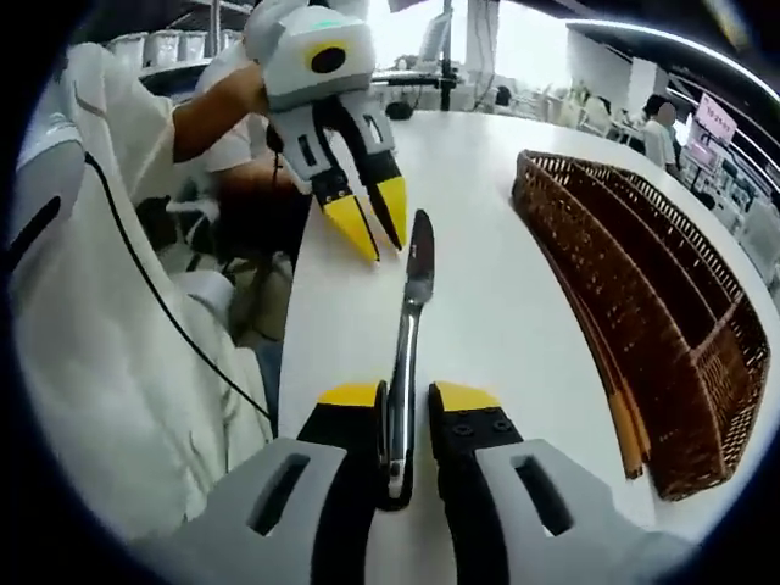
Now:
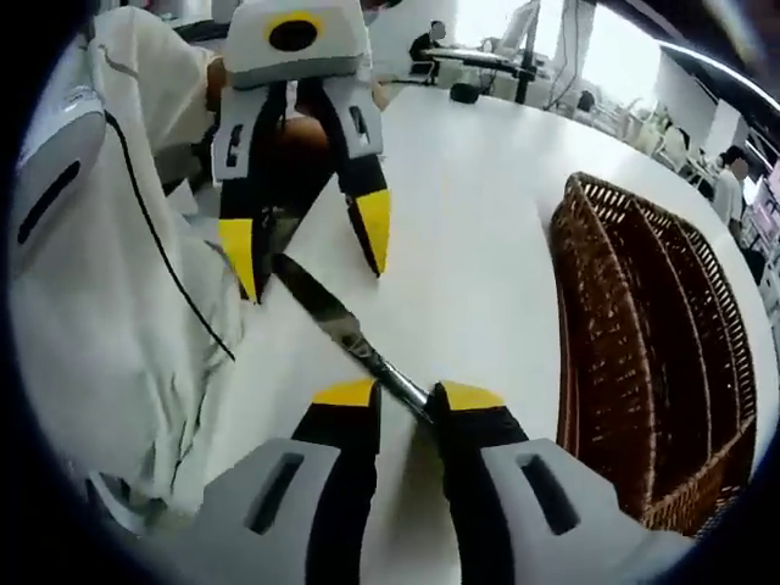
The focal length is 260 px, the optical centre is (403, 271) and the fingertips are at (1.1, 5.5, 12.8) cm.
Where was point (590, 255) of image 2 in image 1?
[554, 206]
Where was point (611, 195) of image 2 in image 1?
[554, 163]
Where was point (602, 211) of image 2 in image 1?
[551, 177]
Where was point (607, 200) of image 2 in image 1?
[552, 168]
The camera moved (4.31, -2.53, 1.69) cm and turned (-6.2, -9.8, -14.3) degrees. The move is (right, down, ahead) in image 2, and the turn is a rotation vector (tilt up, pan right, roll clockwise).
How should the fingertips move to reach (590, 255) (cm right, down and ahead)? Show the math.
In image 1: (554, 206)
Lens distortion: large, but it mostly cancels out here
With the camera's turn undone = (554, 206) rotated by (6.2, 9.8, 14.3) degrees = (644, 217)
Shift in x = 644 - 590 = 54 px
Pixels from centre = 644 - 403 = 241 px
Depth = (focal length * move right - pixels from centre * move ahead) / shift = (260 * 4.31 - 241 * 1.69) / 54 = (1120.6 - 407.29) / 54 = 713.31 / 54 = 13.2 cm
Right of the camera: about 11.8 cm
Down from the camera: about -1.0 cm
Offset = (right, down, depth) - fingertips = (11.8, -1.0, 13.2) - (1.1, 5.5, 12.8) = (10.7, -6.5, 0.4) cm
Between the fingers? no
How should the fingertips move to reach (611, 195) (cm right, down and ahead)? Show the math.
In image 1: (554, 163)
Lens distortion: too large to triangulate
Depth: about 18.1 cm
Right of the camera: about 19.9 cm
Down from the camera: about -7.3 cm
Offset = (right, down, depth) - fingertips = (19.9, -7.3, 18.1) - (1.1, 5.5, 12.8) = (18.8, -12.8, 5.3) cm
Between the fingers? no
